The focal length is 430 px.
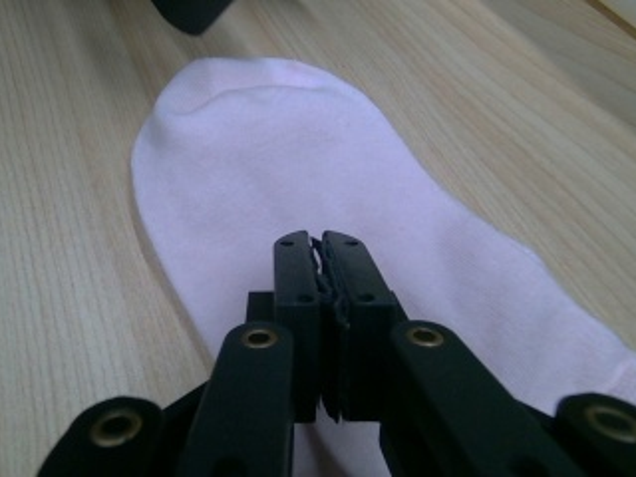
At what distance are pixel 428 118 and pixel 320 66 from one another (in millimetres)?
44

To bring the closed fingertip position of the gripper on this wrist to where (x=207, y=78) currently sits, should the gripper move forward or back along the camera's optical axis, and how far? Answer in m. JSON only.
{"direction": "forward", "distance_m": 0.032}

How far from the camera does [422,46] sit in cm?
17.3

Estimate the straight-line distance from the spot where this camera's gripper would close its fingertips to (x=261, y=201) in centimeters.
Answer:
2.1

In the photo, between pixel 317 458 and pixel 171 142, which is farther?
pixel 171 142

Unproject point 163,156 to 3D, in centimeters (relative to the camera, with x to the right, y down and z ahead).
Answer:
(-4.8, -2.6, 13.1)

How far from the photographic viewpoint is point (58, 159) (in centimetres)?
13.0

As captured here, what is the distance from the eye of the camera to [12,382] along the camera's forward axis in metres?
0.10

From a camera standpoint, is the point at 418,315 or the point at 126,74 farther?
the point at 126,74

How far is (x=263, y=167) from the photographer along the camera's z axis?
4.68 inches

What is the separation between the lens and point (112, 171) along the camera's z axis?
13.0 cm

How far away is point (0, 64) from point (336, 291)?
15.9cm

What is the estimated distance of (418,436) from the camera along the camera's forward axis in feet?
0.20

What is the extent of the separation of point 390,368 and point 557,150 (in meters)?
0.12

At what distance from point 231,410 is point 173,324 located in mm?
63

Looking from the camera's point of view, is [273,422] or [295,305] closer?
[273,422]

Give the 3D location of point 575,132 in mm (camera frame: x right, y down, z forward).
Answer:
(88, -36, 156)

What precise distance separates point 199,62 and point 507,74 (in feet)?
0.38

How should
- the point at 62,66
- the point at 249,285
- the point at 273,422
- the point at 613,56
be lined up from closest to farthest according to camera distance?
the point at 273,422 < the point at 249,285 < the point at 62,66 < the point at 613,56

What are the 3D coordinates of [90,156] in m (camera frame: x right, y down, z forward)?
(-0.073, -0.027, 0.132)

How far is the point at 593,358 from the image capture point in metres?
0.12

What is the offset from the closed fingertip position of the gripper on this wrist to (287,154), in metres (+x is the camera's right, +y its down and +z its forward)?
(-0.007, -0.030, 0.009)

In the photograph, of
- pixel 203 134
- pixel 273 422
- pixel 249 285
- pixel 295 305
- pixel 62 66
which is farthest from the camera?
pixel 62 66

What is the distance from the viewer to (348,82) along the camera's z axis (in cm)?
15.9

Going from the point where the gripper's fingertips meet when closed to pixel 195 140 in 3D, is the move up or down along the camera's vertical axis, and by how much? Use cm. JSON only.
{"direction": "up", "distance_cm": 3.7}

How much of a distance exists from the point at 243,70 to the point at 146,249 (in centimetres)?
7.2

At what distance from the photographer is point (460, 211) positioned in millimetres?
133
